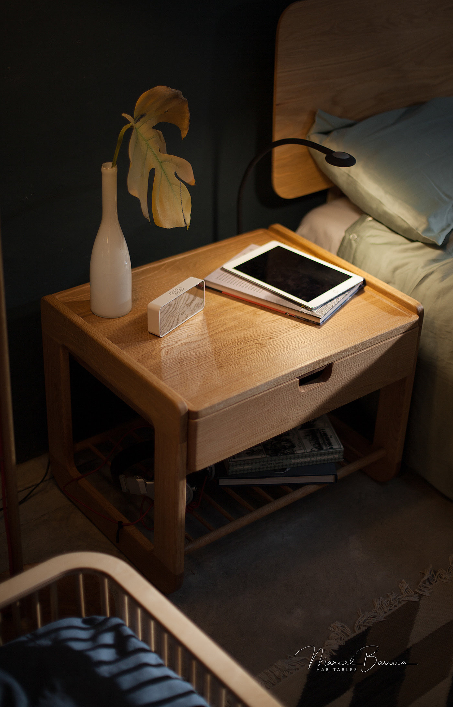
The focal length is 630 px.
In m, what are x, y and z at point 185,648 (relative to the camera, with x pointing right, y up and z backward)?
(-0.05, -0.32, -0.69)

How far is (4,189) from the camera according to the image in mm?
1319

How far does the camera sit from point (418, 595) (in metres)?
1.33

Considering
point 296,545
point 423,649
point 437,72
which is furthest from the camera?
point 437,72

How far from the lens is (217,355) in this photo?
121 cm

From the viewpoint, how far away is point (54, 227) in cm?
143

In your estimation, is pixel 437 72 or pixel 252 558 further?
pixel 437 72

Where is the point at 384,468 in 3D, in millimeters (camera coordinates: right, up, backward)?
(402, -291, -1611)

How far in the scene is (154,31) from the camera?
1.38 m

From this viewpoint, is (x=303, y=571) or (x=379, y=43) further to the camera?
(x=379, y=43)

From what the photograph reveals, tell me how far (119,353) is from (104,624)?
518mm

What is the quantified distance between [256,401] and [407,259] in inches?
25.0

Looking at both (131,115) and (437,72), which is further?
(437,72)

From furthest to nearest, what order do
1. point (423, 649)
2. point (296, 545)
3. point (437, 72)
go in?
point (437, 72), point (296, 545), point (423, 649)

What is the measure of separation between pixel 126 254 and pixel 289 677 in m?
0.85

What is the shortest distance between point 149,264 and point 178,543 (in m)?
0.64

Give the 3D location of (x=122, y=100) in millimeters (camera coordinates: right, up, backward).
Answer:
(-230, 561, -1403)

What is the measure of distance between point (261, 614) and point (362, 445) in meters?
0.56

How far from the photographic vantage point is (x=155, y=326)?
124 cm

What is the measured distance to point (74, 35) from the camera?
1285 mm

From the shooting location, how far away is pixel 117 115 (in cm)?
141

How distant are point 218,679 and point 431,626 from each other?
77cm

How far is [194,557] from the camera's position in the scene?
4.62ft
